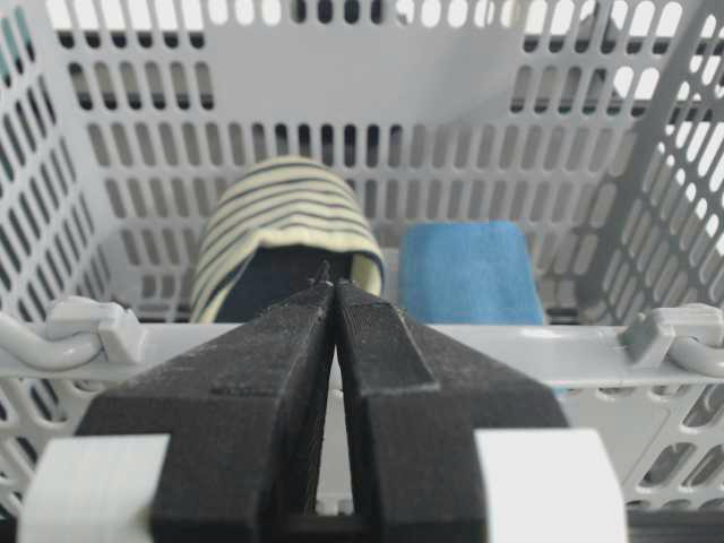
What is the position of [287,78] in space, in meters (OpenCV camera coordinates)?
(-0.039, -0.119, 0.456)

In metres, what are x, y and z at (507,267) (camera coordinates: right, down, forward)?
(0.096, 0.000, 0.439)

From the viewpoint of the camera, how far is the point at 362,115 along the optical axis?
0.478 meters

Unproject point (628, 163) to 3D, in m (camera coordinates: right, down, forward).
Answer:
(0.196, -0.073, 0.503)

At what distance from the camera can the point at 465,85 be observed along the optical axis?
0.465 m

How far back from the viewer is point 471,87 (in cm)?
46.6

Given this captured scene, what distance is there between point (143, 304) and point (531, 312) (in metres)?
0.309

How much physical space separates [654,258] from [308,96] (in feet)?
0.811

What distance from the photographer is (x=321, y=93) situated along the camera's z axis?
1.524 feet

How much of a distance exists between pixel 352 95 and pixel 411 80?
0.039 meters

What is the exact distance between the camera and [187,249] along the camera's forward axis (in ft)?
1.810

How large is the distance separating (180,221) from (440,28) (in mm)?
236

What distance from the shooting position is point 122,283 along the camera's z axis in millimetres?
561

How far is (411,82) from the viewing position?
0.462 meters

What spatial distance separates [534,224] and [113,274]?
323mm

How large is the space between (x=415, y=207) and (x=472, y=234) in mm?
85

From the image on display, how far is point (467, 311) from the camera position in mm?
411

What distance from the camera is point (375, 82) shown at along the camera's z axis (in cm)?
46.1
